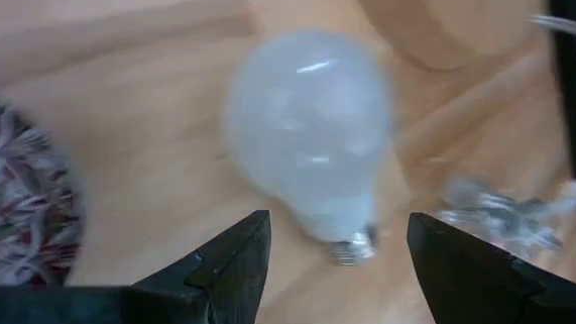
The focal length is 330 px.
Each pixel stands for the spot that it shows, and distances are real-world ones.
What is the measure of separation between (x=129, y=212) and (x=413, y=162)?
14.5cm

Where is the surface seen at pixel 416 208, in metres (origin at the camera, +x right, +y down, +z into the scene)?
(0.074, 0.027, 0.184)

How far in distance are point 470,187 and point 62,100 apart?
22.4cm

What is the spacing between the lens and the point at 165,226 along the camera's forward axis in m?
0.115

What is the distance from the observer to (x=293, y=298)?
0.465 feet

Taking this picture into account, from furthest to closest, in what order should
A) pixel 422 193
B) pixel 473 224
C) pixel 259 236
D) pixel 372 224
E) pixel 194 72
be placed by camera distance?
pixel 473 224 → pixel 422 193 → pixel 372 224 → pixel 194 72 → pixel 259 236

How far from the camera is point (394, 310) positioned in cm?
17.4

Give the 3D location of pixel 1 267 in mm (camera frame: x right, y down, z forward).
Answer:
(-80, 30, 93)

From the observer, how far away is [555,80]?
28.2 centimetres

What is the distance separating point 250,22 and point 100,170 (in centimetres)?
7.8

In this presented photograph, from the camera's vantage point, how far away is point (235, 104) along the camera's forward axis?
0.127m

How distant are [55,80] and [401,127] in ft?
0.505

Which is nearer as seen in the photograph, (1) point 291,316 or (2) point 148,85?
(2) point 148,85

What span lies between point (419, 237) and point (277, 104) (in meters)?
0.074

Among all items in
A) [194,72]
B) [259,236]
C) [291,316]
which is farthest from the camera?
[291,316]

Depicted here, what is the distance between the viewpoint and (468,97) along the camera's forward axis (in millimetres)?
212

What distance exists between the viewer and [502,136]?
0.771ft

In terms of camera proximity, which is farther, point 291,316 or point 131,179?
point 291,316

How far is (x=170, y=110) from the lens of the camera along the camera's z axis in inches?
4.58

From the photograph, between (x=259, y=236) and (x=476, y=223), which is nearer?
(x=259, y=236)

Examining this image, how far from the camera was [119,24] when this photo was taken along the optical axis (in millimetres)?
108

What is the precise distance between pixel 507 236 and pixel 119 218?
0.251 meters

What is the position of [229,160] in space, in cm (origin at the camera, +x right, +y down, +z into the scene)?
(-2.2, 0.0, 12.7)
